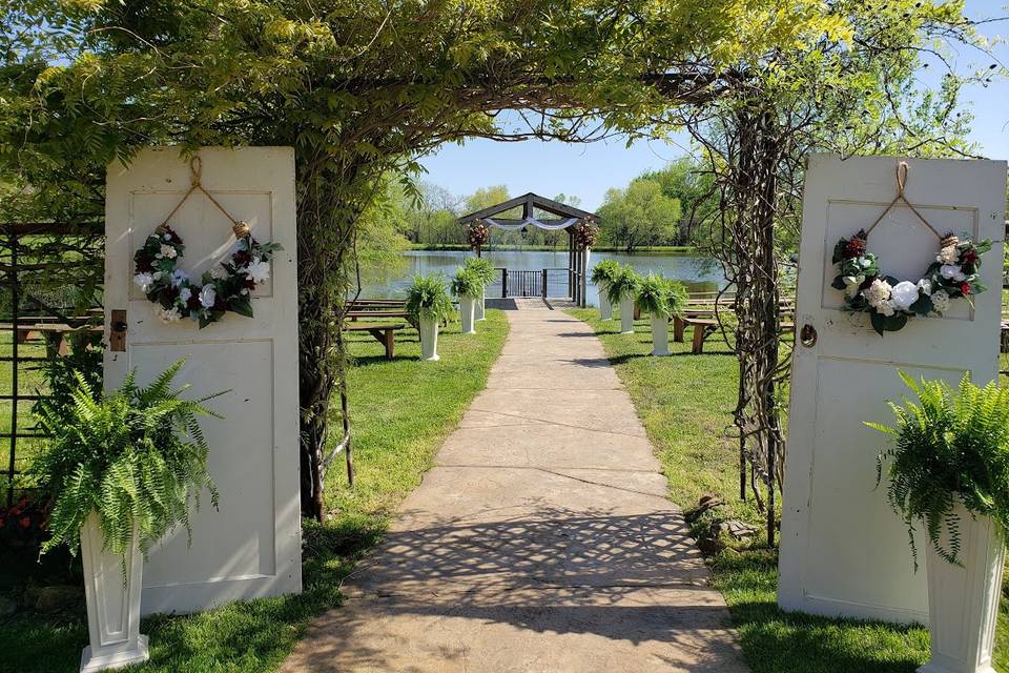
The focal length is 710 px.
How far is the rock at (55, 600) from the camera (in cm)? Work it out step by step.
Edges: (34, 601), (81, 597)
Real size ~ 22.5 cm
Size in pixels = sqrt((81 - 34)**2 + (601 - 597)**2) = 47 px
Distance = focal length * real size / size in pixels = 710 * 22.5 / 47 = 339.9 cm
